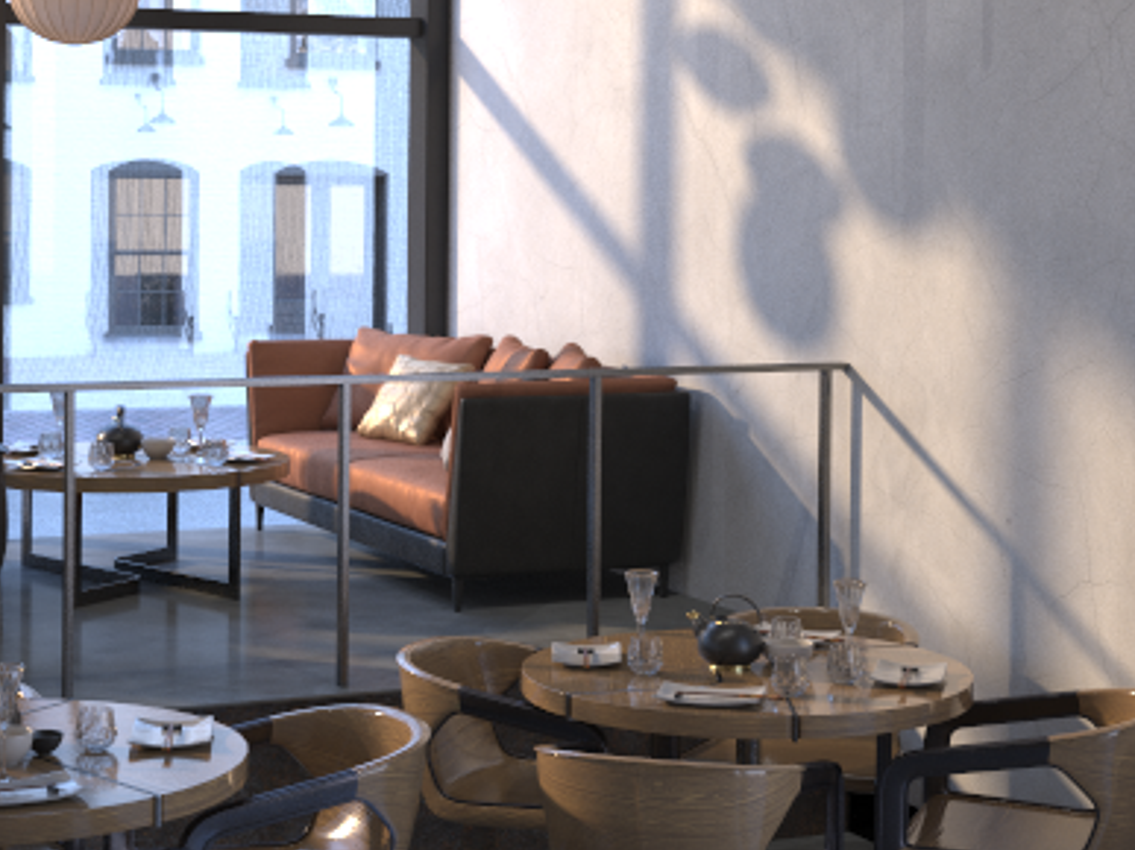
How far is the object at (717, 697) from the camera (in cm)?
592.9
